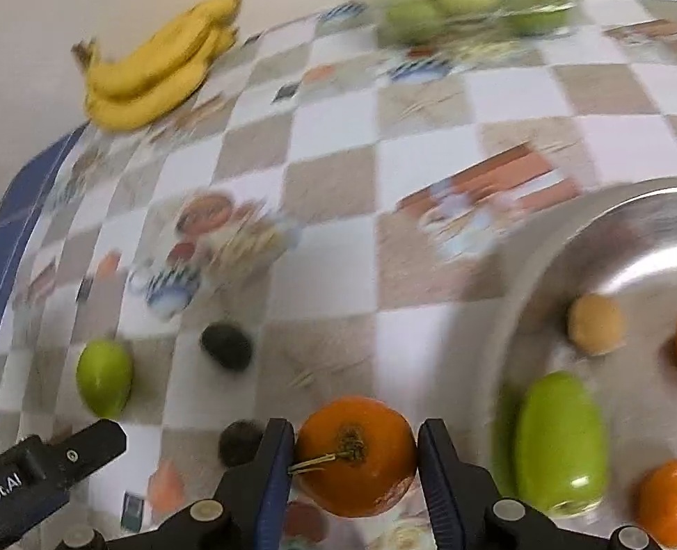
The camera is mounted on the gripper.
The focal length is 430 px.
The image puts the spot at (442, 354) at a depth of 19.4 centimeters.
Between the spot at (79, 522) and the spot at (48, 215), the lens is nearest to the spot at (79, 522).
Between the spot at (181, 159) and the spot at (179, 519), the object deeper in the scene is the spot at (181, 159).
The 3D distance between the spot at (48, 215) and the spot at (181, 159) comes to 24.0 centimeters.
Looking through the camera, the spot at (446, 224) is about 22.7 centimeters away.
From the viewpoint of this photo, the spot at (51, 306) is 34.6 centimeters away.
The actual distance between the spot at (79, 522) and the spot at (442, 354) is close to 26.8 centimeters.
